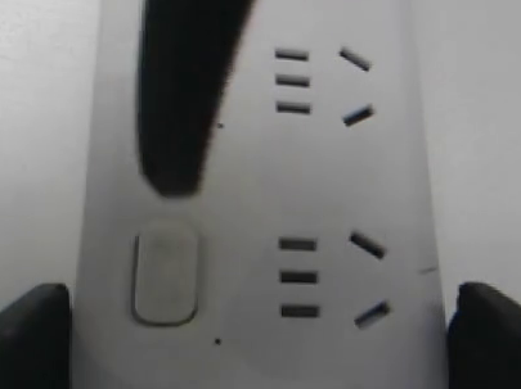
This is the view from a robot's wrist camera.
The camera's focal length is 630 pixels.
Q: Gripper pointing at the end switch with under 1 cm of offset from its axis? (Y/N)
A: N.
